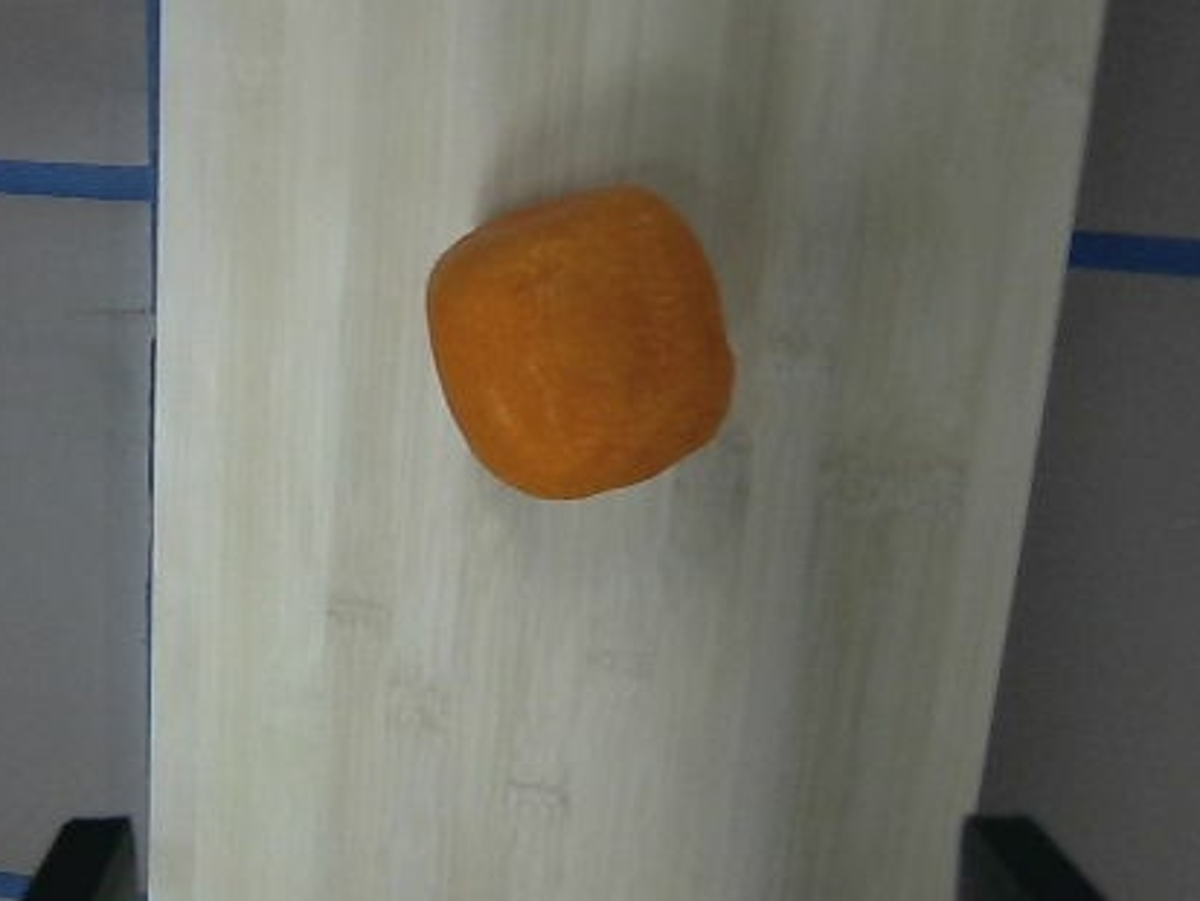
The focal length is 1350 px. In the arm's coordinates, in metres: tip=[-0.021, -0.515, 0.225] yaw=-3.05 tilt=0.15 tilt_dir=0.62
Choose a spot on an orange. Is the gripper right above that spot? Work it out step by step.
Orange: at (582, 353)
Spot straight below the gripper: (575, 490)
Offset right in the picture ≈ 0.002 m
Offset up in the picture ≈ 0.034 m
Picture right, in the arm's axes = (cos(yaw), sin(yaw)) = (cos(-3.05), sin(-3.05)) = (-0.996, -0.091)
Picture up, in the arm's axes = (-sin(yaw), cos(yaw)) = (0.091, -0.996)
Move = offset right × picture right + offset up × picture up = 0.002 × (-0.996, -0.091) + 0.034 × (0.091, -0.996) = (0.001, -0.034) m
Goal = tip + move = (-0.021, -0.515) + (0.001, -0.034) = (-0.020, -0.549) m
Length of the move = √(0.001² + (-0.034)²) = 0.034 m
Lined up (within 0.02 m)? 0.034 ≥ 0.02, so no
